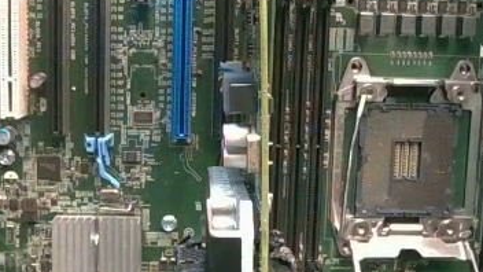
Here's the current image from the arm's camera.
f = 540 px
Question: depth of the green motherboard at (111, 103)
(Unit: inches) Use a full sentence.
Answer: From the viewpoint of this photo, the green motherboard at (111, 103) is 10.7 inches away.

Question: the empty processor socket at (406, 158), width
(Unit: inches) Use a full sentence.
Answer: The estimated width of the empty processor socket at (406, 158) is 2.0 inches.

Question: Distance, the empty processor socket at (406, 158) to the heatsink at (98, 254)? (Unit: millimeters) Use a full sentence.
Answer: A straight line from the empty processor socket at (406, 158) to the heatsink at (98, 254) would be 166 millimeters long.

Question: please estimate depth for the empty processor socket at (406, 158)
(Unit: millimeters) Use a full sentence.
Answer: From the viewpoint of this photo, the empty processor socket at (406, 158) is 278 millimeters away.

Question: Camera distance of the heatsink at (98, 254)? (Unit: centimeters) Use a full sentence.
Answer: The heatsink at (98, 254) lies at roughly 27.6 centimeters from the camera.

